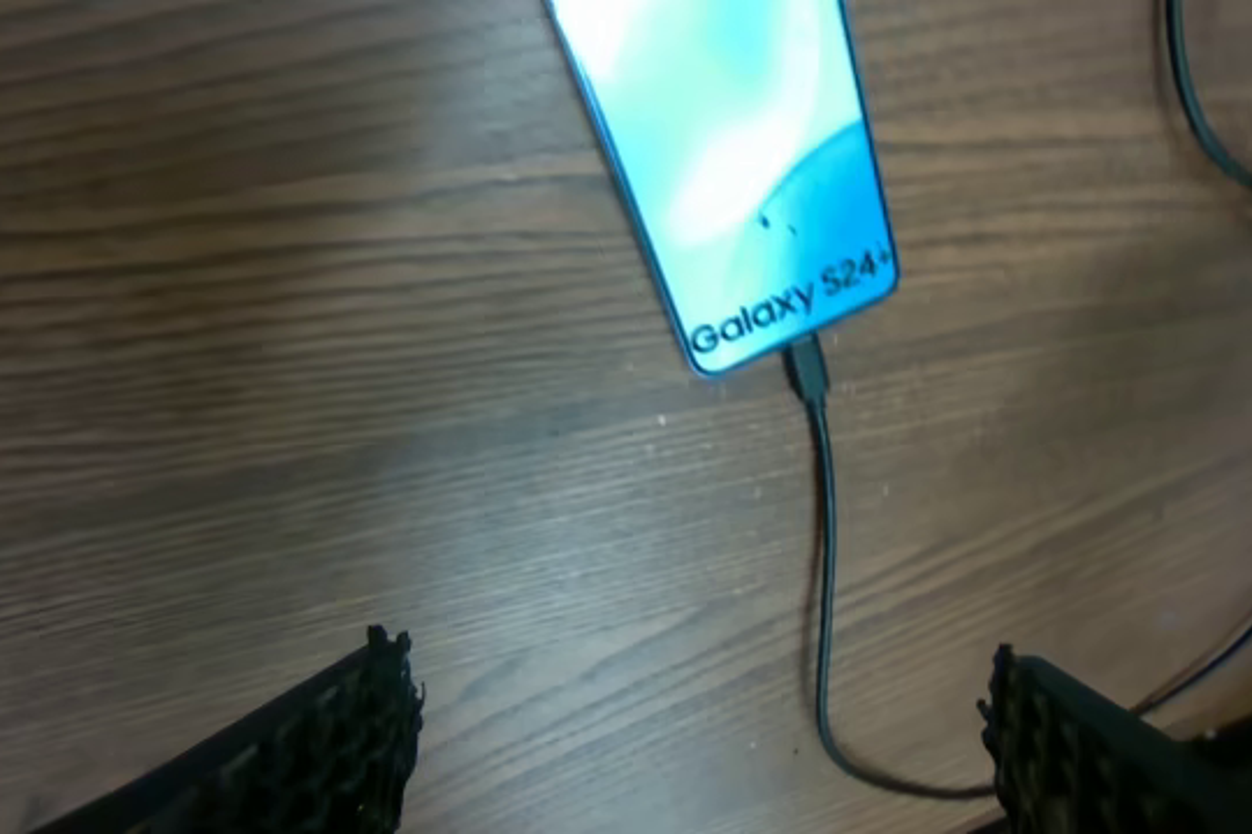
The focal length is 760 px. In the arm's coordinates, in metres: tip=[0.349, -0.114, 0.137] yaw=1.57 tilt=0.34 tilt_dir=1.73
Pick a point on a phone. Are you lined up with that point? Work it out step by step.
Phone: pixel (719, 84)
Spot straight below the gripper: (541, 347)
Error right in the image ~ 0.051 m
Error up in the image ~ 0.072 m
Image right, in the arm's axes = (cos(yaw), sin(yaw)) = (cos(1.57), sin(1.57)) = (0.001, 1.000)
Image up, in the arm's axes = (-sin(yaw), cos(yaw)) = (-1.000, 0.001)
Move = error right * image right + error up * image up = 0.051 * (0.001, 1.000) + 0.072 * (-1.000, 0.001) = (-0.072, 0.051) m
Goal = tip + move = (0.349, -0.114) + (-0.072, 0.051) = (0.277, -0.063) m
Length of the move = sqrt((-0.072)**2 + 0.051**2) = 0.088 m
Lined up (within 0.02 m)? 0.088 >= 0.02, so no
